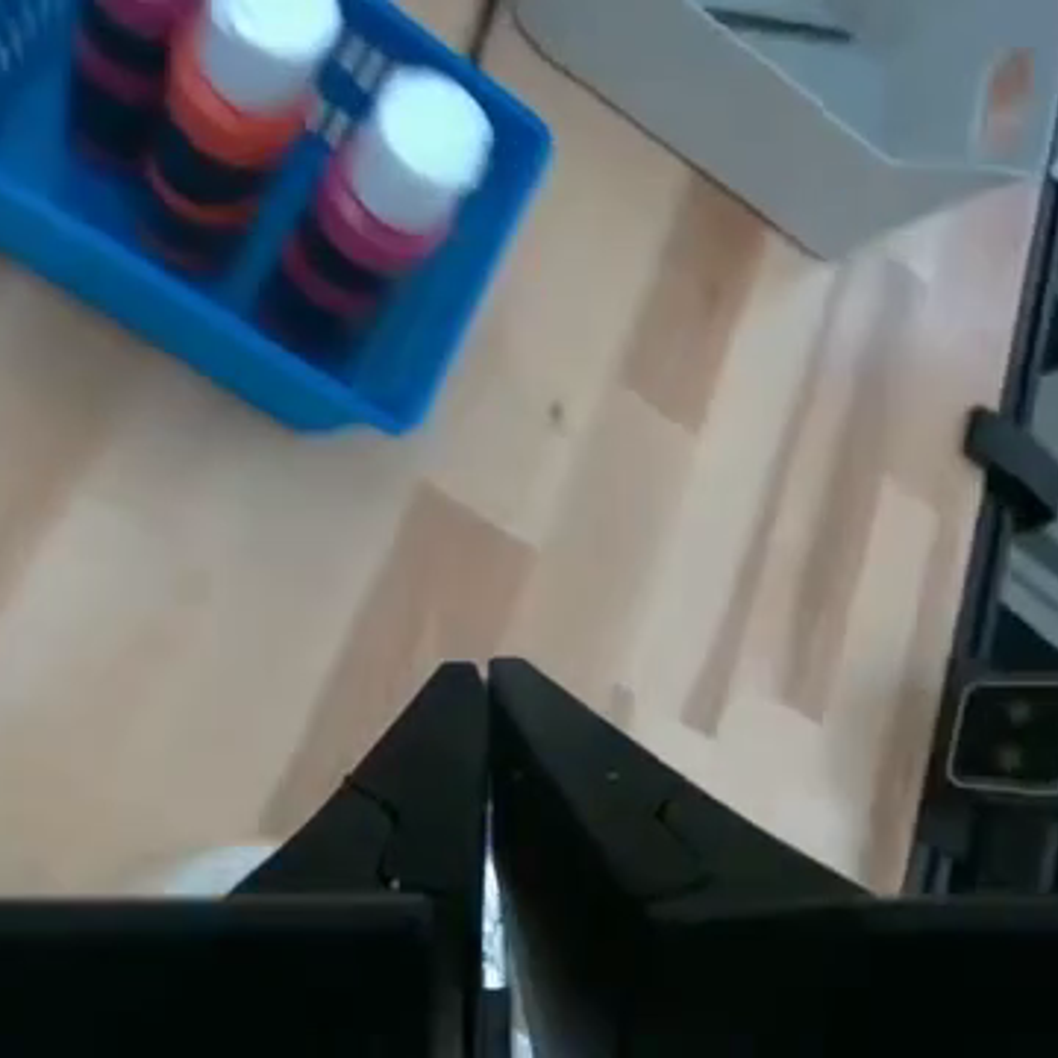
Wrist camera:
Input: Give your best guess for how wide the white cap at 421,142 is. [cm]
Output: 2.7 cm.
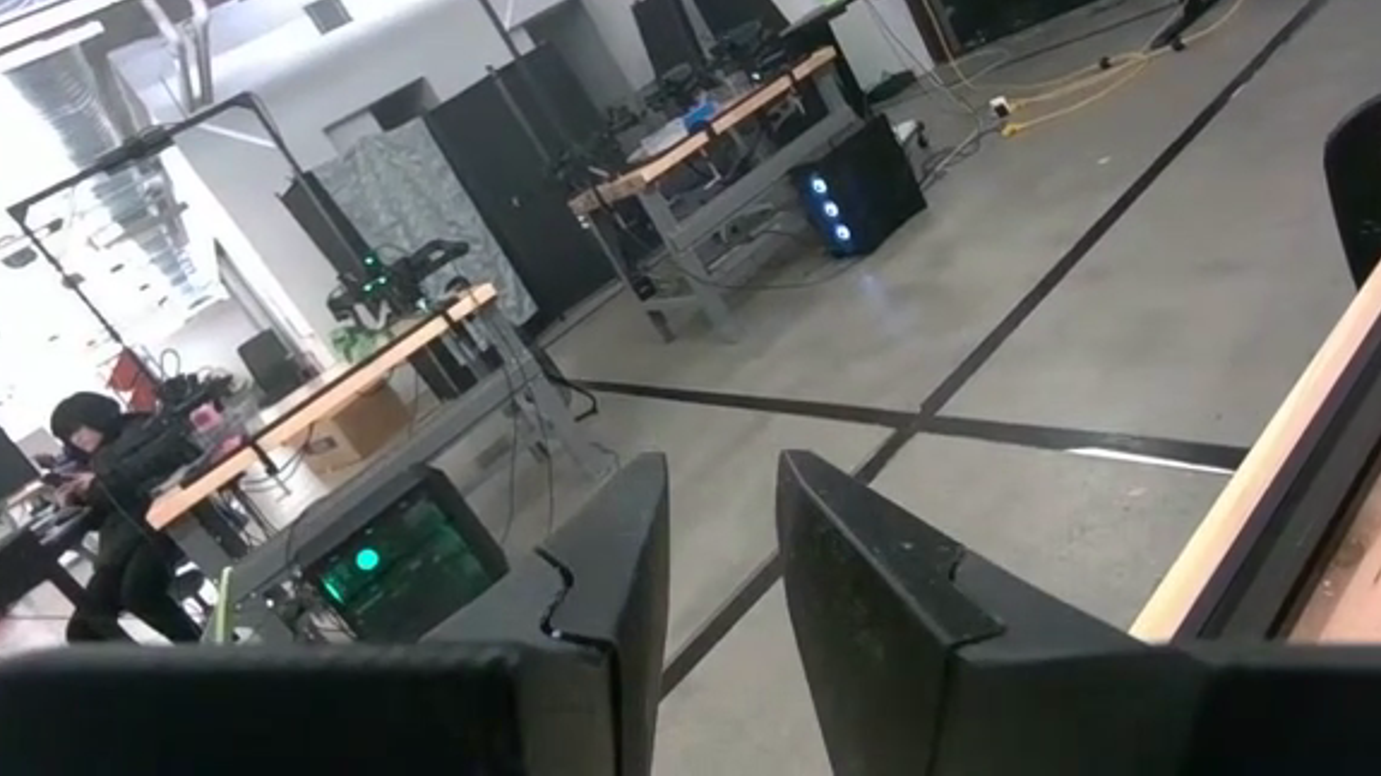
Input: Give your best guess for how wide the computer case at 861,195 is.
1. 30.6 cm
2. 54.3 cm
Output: 2
